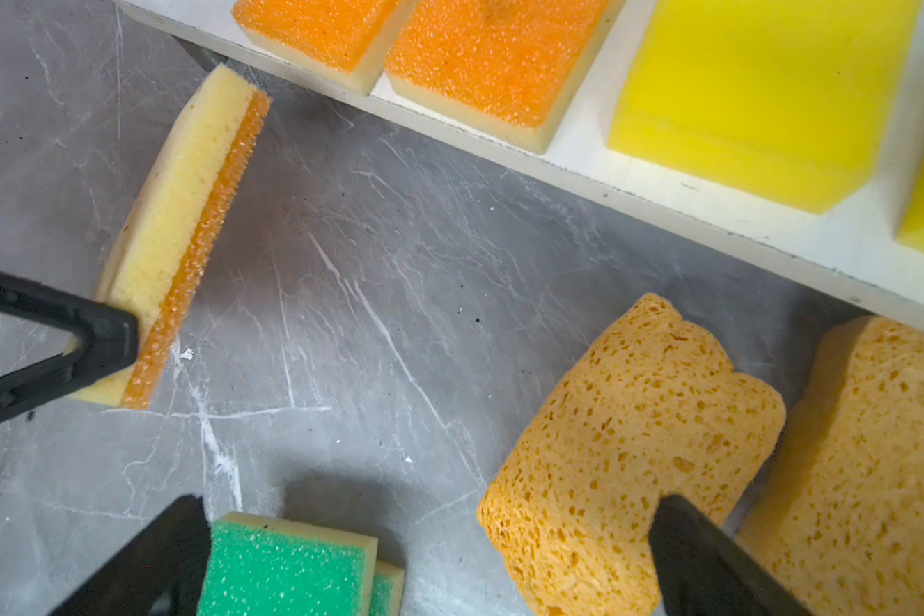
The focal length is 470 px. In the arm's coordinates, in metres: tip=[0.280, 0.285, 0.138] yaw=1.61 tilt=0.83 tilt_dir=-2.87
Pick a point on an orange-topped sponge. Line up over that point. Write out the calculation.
Orange-topped sponge: pixel (185, 231)
Spot straight below the gripper: (497, 466)
Offset right in the image ≈ -0.097 m
Offset up in the image ≈ 0.079 m
Image right, in the arm's axes = (cos(yaw), sin(yaw)) = (cos(1.61), sin(1.61)) = (-0.039, 0.999)
Image up, in the arm's axes = (-sin(yaw), cos(yaw)) = (-0.999, -0.039)
Move = offset right × image right + offset up × image up = -0.097 × (-0.039, 0.999) + 0.079 × (-0.999, -0.039) = (-0.075, -0.100) m
New position = tip + move = (0.280, 0.285) + (-0.075, -0.100) = (0.205, 0.185) m
Distance to move = √((-0.075)² + (-0.100)²) = 0.125 m
Lined up before moving (within 0.02 m)? 0.125 ≥ 0.02, so no
